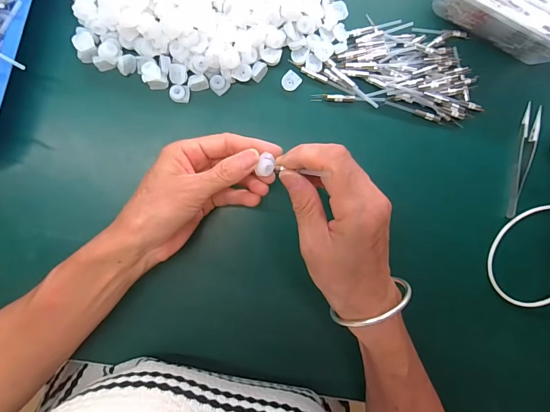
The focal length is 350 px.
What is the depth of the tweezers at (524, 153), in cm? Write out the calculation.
Edges: (532, 103), (510, 219)
Real size across the view ~ 12.6 cm
Size in the image = sqrt((532 - 510)**2 + (219 - 103)**2) = 118 px
Distance = focal length * real size / size in the image = 350 * 12.6 / 118 = 37.4 cm
